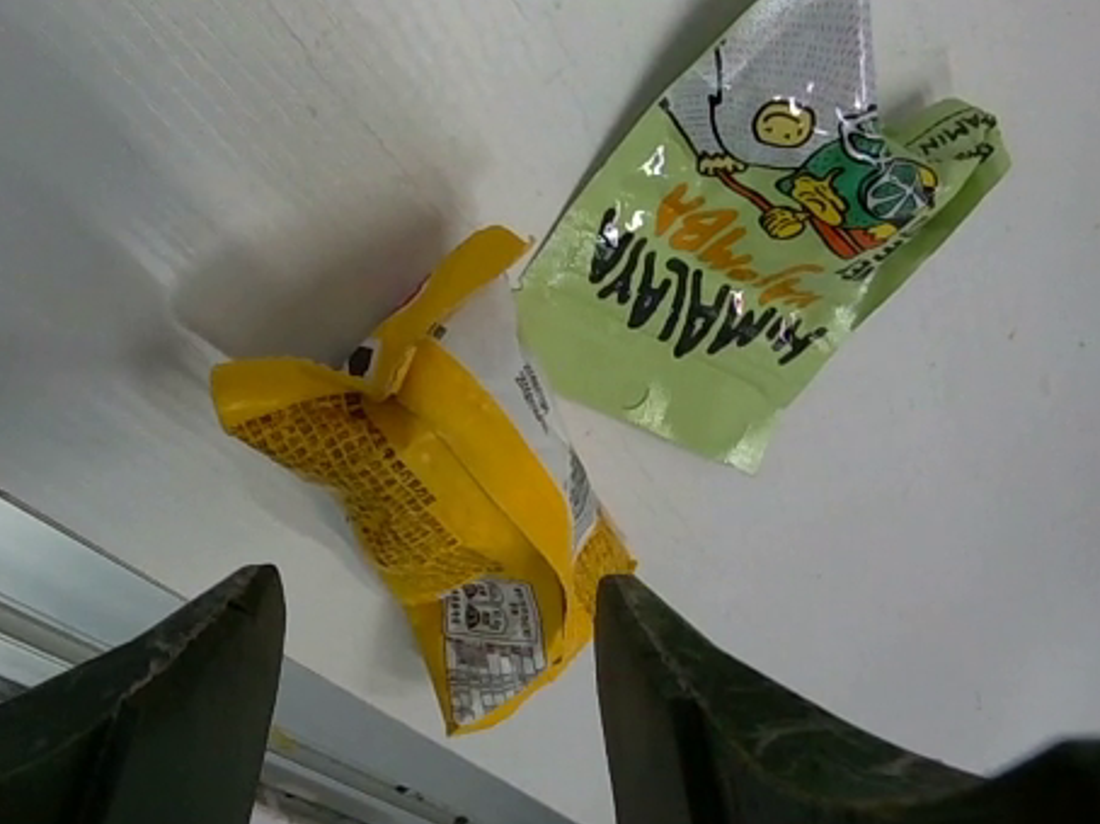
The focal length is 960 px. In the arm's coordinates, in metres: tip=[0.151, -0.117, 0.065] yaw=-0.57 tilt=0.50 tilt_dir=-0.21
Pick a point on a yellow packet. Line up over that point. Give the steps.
Yellow packet: pixel (408, 485)
Going straight down, the gripper lands at: (387, 502)
Gap right in the picture: about 0.004 m
Gap up in the picture: about 0.004 m
Picture right, in the arm's axes = (cos(yaw), sin(yaw)) = (cos(-0.57), sin(-0.57)) = (0.842, -0.540)
Picture up, in the arm's axes = (-sin(yaw), cos(yaw)) = (0.540, 0.842)
Move = gap right * picture right + gap up * picture up = 0.004 * (0.842, -0.540) + 0.004 * (0.540, 0.842) = (0.006, 0.001) m
New position = tip + move = (0.151, -0.117) + (0.006, 0.001) = (0.157, -0.116) m
Length of the move = sqrt(0.006^2 + 0.001^2) = 0.006 m
Lined up already (within 0.02 m)? 0.006 < 0.02, so yes
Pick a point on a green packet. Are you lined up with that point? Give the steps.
Green packet: pixel (747, 279)
Going straight down, the gripper lands at: (387, 502)
Gap right in the picture: about 0.093 m
Gap up in the picture: about 0.007 m
Picture right, in the arm's axes = (cos(yaw), sin(yaw)) = (cos(-0.57), sin(-0.57)) = (0.842, -0.540)
Picture up, in the arm's axes = (-sin(yaw), cos(yaw)) = (0.540, 0.842)
Move = gap right * picture right + gap up * picture up = 0.093 * (0.842, -0.540) + 0.007 * (0.540, 0.842) = (0.082, -0.044) m
New position = tip + move = (0.151, -0.117) + (0.082, -0.044) = (0.233, -0.161) m
Length of the move = sqrt(0.082^2 + (-0.044)^2) = 0.093 m
Lined up (within 0.02 m)? 0.093 >= 0.02, so no
